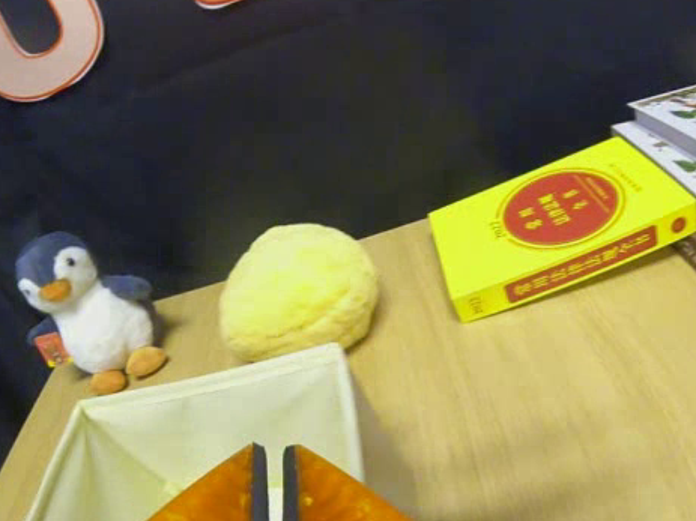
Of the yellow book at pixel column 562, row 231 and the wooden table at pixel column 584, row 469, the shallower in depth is the wooden table.
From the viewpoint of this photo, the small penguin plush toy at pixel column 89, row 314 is 519 mm away.
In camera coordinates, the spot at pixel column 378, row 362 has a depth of 462 mm.
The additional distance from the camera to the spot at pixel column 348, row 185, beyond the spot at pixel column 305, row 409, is 449 mm.
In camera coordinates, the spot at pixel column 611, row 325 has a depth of 403 mm.
